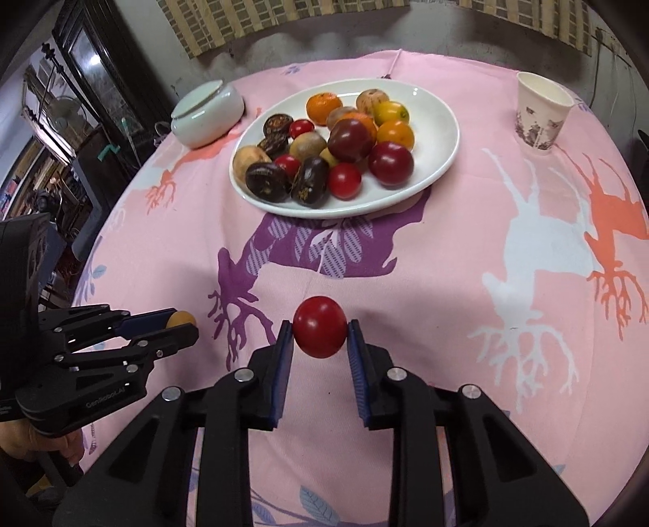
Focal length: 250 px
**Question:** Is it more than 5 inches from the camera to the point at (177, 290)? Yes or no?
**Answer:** Yes

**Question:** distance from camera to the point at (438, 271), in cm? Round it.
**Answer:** Approx. 18 centimetres

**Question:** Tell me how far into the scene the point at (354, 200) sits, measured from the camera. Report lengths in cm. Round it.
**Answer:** Approx. 22 centimetres

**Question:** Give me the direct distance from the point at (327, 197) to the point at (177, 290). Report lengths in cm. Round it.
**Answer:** Approx. 18 centimetres

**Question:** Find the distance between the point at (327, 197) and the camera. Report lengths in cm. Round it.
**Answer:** Approx. 22 centimetres

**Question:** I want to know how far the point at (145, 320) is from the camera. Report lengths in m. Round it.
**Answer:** Approx. 0.16 metres

